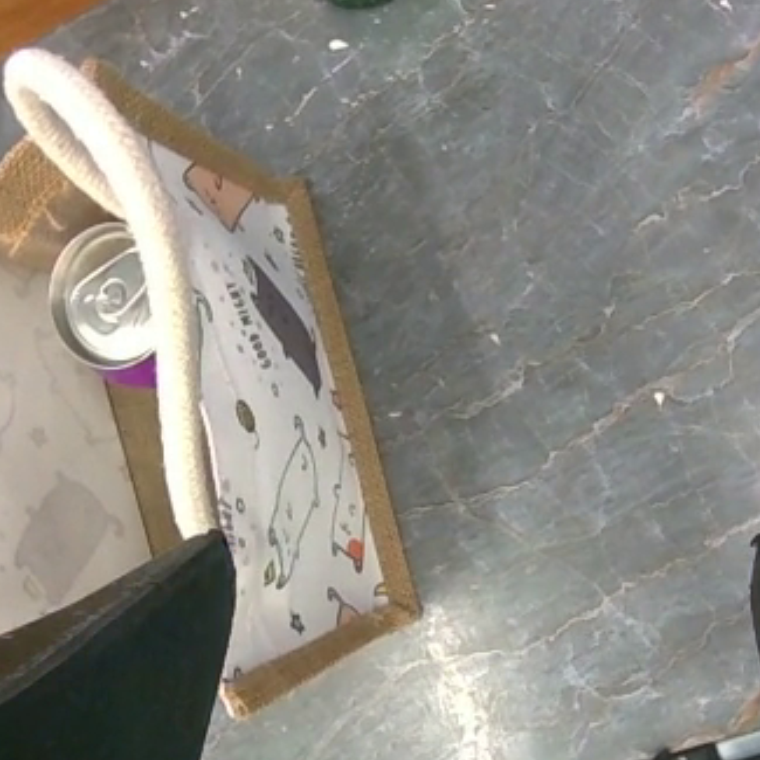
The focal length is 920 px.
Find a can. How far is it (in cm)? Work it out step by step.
Location: (97, 286)
Edges: (87, 230), (112, 380)
Size in pixels = √((112 - 87)² + (380 - 230)²) = 152 px
Real size ≈ 5.6 cm
Distance = focal length · real size / size in pixels = 920 · 5.6 / 152 = 33.9 cm
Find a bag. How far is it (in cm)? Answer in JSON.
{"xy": [3, 480], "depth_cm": 38.9}
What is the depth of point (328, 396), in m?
0.413
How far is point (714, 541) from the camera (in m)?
0.401
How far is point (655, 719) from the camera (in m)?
0.408
